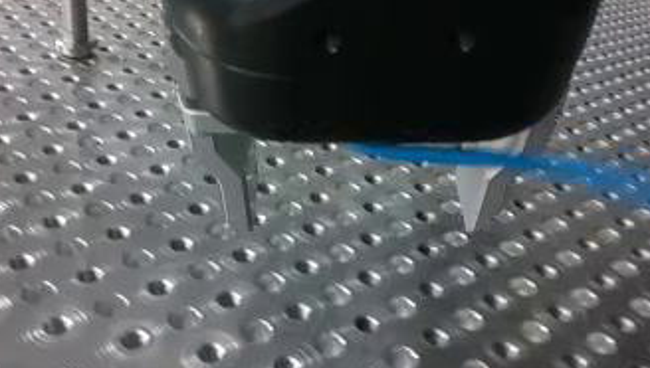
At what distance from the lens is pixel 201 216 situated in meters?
0.20

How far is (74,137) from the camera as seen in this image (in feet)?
0.76

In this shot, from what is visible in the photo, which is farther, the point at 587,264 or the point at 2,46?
the point at 2,46

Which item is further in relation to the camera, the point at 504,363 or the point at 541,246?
the point at 541,246

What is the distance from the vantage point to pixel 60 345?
0.492 ft

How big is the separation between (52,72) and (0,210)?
108mm

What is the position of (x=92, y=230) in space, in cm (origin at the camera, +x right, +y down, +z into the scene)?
(-7.3, 1.5, 18.8)

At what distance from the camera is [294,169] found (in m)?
0.24

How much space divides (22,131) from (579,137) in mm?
253

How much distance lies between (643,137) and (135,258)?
0.861 ft

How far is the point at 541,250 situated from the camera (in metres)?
0.22

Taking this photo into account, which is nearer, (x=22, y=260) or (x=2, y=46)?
(x=22, y=260)

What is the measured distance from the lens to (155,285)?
17.2 centimetres

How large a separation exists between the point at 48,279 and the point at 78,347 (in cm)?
2.7

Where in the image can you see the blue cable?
(603,173)

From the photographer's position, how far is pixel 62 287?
166 millimetres

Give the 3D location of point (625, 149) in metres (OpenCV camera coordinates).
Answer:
(0.147, -0.017, 0.299)

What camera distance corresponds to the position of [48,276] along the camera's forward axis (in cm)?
16.9
